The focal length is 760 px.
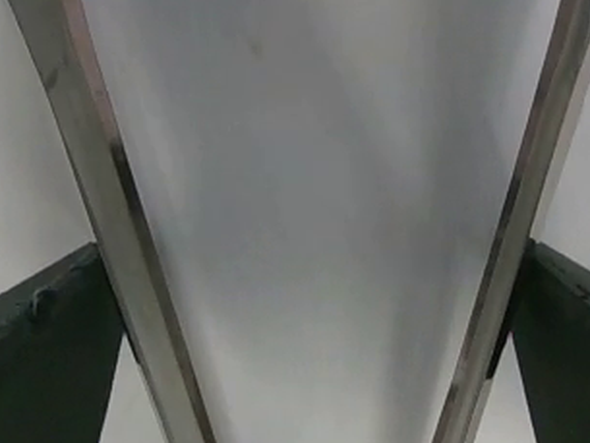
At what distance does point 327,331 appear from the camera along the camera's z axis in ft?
0.51

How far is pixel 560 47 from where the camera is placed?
5.07 inches

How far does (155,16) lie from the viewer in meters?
0.13

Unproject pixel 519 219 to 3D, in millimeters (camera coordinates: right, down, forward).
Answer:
(43, 0, 143)

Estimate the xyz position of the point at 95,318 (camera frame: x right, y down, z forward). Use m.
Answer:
(-0.034, 0.016, 0.131)

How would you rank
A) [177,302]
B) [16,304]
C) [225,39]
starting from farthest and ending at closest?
1. [177,302]
2. [225,39]
3. [16,304]

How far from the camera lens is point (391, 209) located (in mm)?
144

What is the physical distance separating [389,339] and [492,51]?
6.2 centimetres

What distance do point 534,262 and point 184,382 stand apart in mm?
76

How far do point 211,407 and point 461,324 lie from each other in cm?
5.6

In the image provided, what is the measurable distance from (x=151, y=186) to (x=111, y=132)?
1.3cm

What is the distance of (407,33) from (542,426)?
7.1 cm

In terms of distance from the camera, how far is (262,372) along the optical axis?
0.532ft

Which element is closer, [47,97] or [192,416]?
[47,97]

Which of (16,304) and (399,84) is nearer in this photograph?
(16,304)

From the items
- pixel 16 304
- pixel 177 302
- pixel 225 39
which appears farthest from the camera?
pixel 177 302

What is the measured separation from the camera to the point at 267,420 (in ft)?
0.55

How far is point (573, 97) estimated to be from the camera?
13.2 cm

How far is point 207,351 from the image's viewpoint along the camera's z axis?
16.1cm

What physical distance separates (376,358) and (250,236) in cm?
3.7

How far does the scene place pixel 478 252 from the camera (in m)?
0.15

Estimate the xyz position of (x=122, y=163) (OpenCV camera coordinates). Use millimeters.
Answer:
(-32, -11, 142)
